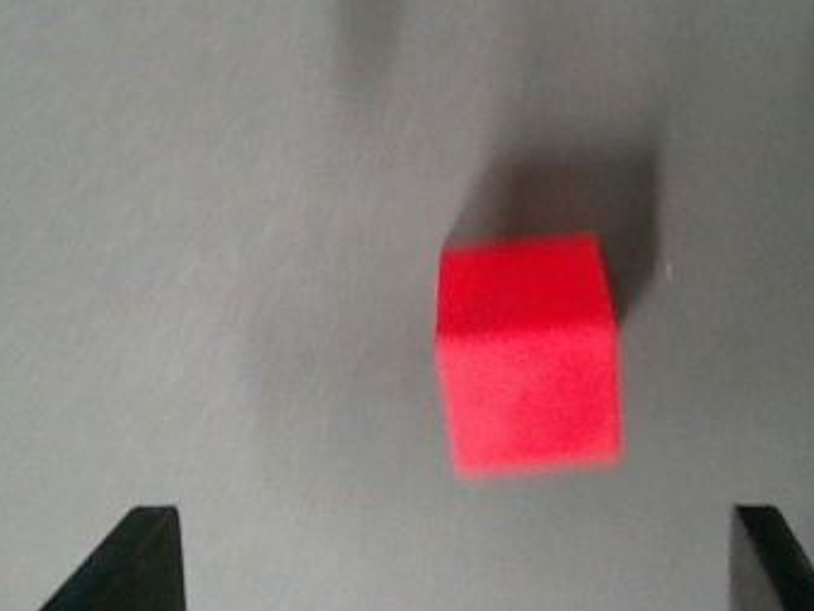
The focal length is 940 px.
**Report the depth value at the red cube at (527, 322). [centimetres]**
roughly 17.5 centimetres

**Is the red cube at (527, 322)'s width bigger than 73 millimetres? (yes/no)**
no

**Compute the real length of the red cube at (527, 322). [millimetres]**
roughly 46 millimetres

